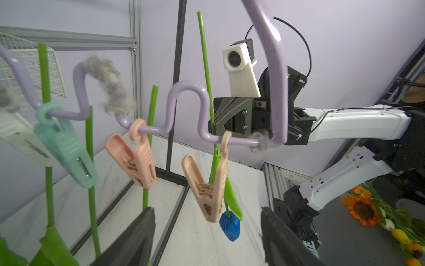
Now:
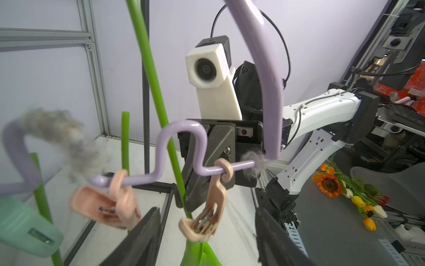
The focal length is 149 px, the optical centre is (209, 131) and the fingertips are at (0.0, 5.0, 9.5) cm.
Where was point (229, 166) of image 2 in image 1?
[230, 134]
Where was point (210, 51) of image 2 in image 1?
[237, 46]
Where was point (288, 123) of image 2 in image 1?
[310, 118]
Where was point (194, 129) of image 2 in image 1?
[197, 88]
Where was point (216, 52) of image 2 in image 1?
[241, 47]
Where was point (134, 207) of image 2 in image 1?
[149, 162]
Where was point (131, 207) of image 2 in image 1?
[146, 159]
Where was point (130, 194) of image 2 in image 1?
[146, 146]
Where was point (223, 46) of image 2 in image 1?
[246, 44]
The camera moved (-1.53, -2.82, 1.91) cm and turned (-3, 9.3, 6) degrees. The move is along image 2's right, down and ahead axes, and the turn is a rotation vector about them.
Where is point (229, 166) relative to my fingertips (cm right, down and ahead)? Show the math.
Same point in image 1: (230, 134)
Lens distortion: small
Corrected for the turn = (230, 134) rotated by (3, -9.3, -6) degrees = (206, 125)
Shift in y = 125 - 166 = -41 px
Pixels from centre = 125 - 131 = -6 px
Depth = (focal length · move down - pixels from centre · move ahead) / shift = (149 · (-2.82) - (-6) · 1.91) / (-41) = (-420.18 - (-11.46)) / (-41) = -408.72 / (-41) = 10.0 cm
Right of the camera = (x - centre x) · depth / focal length = (229 - 209) · 10.0 / 149 = 1.3 cm
Down from the camera = (y - centre y) · depth / focal length = (166 - 131) · 10.0 / 149 = 2.3 cm
Offset = (right, down, depth) - fingertips = (1.3, 2.3, 10.0) - (0.0, 5.0, 9.5) = (1.3, -2.7, 0.5) cm
Is that point where the fingertips would close? no
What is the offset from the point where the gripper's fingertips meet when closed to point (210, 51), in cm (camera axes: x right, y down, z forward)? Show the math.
Same point in image 1: (237, 46)
Lens distortion: small, but non-square pixels can throw off triangulation
Depth ≈ 12.8 cm
Right of the camera ≈ 0.1 cm
Down from the camera ≈ -6.4 cm
Offset = (right, down, depth) - fingertips = (0.1, -6.4, 12.8) - (0.0, 5.0, 9.5) = (0.1, -11.4, 3.3) cm
Is that point where the fingertips would close? no
